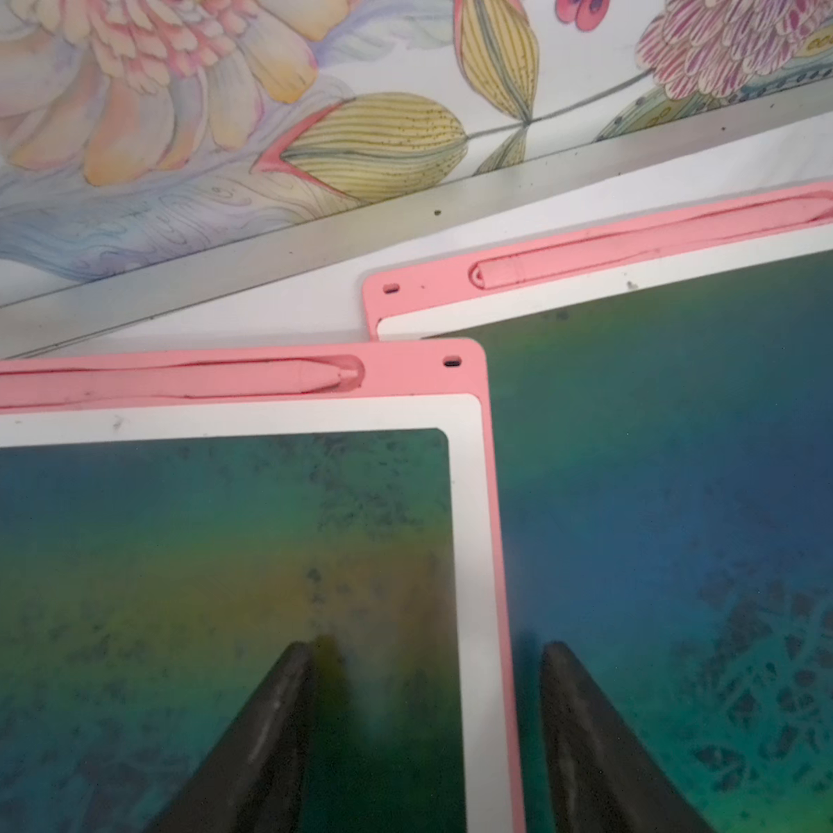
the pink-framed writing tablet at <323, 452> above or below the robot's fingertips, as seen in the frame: above
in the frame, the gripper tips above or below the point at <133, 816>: above
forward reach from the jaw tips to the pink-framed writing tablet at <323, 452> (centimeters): 4.0
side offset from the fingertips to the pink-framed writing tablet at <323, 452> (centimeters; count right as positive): -2.8
